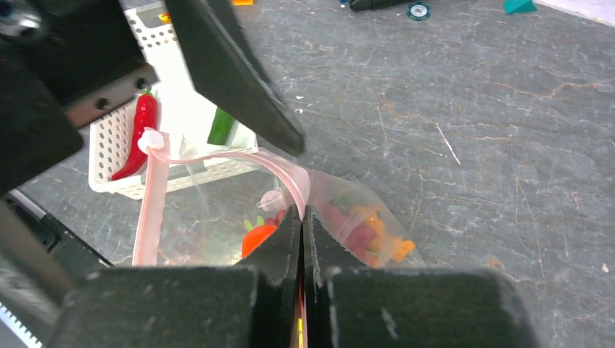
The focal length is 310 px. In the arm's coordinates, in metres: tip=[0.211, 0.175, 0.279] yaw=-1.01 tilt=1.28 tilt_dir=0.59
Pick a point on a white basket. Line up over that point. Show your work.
White basket: at (186, 110)
Going straight down, the gripper lands at: (324, 268)
Gap right in the image ≈ -0.213 m
Gap up in the image ≈ 0.245 m
Image right, in the arm's axes = (cos(yaw), sin(yaw)) = (cos(-1.01), sin(-1.01)) = (0.532, -0.847)
Image up, in the arm's axes = (-sin(yaw), cos(yaw)) = (0.847, 0.532)
Move = gap right · image right + gap up · image up = -0.213 · (0.532, -0.847) + 0.245 · (0.847, 0.532) = (0.094, 0.311) m
New position = tip + move = (0.211, 0.175) + (0.094, 0.311) = (0.305, 0.486) m
Distance to move = √(0.094² + 0.311²) = 0.325 m
Lined up before moving (within 0.02 m)? 0.325 ≥ 0.02, so no
